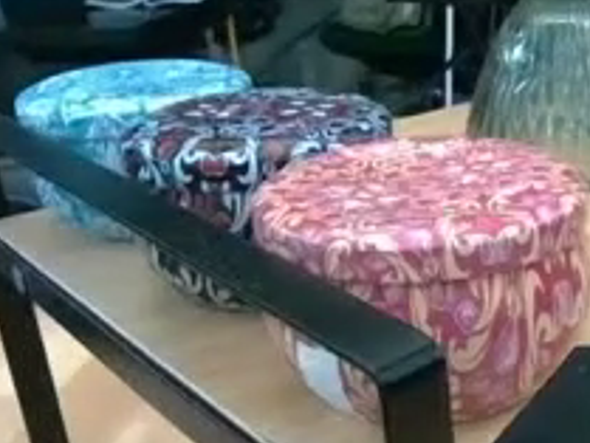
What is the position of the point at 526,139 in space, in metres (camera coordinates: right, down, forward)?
(0.070, -0.025, 0.270)

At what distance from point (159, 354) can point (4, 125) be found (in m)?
0.09

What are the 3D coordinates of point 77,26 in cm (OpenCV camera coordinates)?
(-46.2, -43.2, 219.6)

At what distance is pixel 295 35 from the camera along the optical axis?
346.4 centimetres

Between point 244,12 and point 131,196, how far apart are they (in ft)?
10.92

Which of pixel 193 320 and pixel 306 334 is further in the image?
pixel 193 320

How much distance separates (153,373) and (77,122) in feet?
0.26

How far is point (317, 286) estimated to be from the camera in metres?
0.14

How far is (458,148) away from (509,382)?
0.05m

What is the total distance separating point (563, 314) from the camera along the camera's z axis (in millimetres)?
152

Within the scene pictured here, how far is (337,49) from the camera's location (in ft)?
10.98

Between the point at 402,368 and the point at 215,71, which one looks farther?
the point at 215,71

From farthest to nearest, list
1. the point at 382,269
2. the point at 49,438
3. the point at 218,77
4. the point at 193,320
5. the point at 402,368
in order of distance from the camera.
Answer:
the point at 49,438 → the point at 218,77 → the point at 193,320 → the point at 382,269 → the point at 402,368

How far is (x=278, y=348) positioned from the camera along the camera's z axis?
18.6 centimetres

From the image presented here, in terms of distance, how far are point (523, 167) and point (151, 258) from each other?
0.09m

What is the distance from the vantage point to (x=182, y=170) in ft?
0.64

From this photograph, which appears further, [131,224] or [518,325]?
[131,224]

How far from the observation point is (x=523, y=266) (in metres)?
0.14

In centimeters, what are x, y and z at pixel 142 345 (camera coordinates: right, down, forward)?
(-3.0, 2.5, 19.9)

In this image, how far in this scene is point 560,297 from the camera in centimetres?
15.0

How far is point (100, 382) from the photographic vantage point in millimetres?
484

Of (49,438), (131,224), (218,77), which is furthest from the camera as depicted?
(49,438)
